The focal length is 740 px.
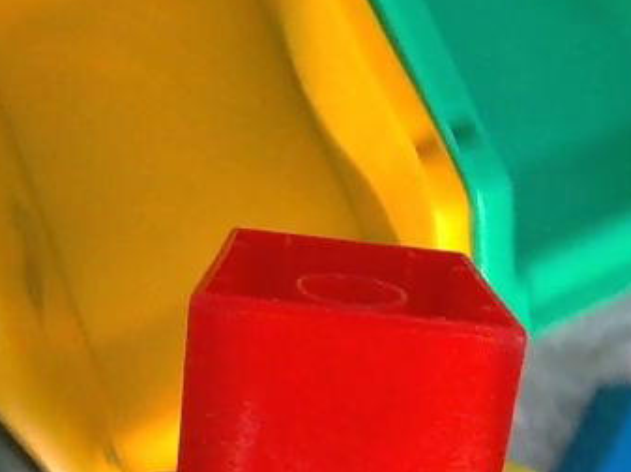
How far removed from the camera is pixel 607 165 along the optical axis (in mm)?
267

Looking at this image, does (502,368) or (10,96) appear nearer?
(502,368)

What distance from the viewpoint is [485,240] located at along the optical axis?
18.9 cm

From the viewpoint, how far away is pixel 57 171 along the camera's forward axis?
24.8 centimetres

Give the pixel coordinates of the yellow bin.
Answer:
(34, 66)

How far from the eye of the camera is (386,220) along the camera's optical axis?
219 mm

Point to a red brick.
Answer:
[343,441]

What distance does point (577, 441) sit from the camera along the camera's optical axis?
24.5 centimetres

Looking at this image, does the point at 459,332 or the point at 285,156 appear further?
the point at 285,156

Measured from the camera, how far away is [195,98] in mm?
258

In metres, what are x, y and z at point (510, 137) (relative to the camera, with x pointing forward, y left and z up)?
(0.266, -0.070, 0.036)

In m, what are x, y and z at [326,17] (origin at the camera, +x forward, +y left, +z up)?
(0.199, -0.003, 0.059)

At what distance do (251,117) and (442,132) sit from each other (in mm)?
93

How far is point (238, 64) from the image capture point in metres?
0.26

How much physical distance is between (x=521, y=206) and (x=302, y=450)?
0.21 meters

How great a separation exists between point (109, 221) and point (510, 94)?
0.492 feet

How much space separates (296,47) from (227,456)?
0.616 ft

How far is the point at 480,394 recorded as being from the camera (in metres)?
0.06

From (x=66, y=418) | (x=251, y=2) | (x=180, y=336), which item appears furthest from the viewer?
(x=251, y=2)
